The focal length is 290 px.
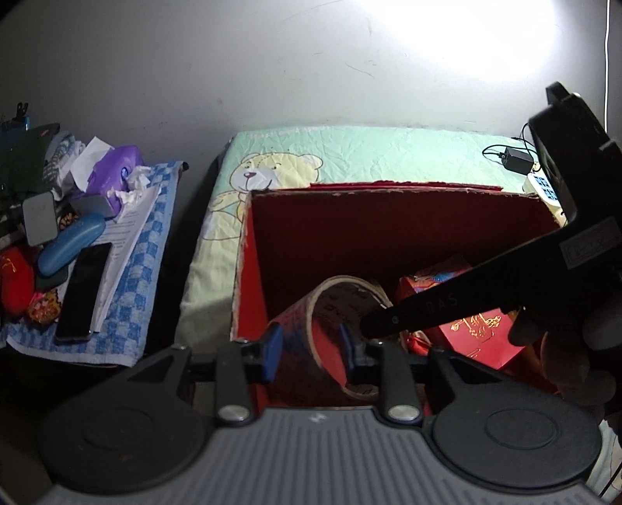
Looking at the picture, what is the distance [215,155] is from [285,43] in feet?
0.994

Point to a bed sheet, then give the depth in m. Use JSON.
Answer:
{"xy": [350, 152], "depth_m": 0.515}

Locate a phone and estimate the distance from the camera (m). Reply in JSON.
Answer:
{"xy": [84, 291], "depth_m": 0.313}

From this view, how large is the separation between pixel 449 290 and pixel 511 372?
229mm

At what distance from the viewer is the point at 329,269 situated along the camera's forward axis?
304 mm

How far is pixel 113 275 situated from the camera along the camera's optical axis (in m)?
0.340

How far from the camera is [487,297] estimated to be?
10.5cm

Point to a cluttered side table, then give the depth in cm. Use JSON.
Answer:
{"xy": [128, 272], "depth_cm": 35.0}

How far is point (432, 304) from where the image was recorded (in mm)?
130

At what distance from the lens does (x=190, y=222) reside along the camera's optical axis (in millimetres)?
741

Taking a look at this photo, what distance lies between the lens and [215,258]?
1.145ft

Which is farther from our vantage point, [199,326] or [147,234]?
[147,234]

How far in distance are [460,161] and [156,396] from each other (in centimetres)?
60.8

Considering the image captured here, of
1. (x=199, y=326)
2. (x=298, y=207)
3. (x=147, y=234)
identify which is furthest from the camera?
(x=147, y=234)

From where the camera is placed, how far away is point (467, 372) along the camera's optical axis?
0.079 m

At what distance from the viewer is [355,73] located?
49.8 cm

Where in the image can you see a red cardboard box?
[249, 272]

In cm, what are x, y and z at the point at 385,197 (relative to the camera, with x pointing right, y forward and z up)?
(5.5, 23.6, 5.1)

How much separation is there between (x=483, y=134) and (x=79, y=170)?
908mm

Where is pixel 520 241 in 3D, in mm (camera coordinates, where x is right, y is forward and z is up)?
(235, 279, 20)
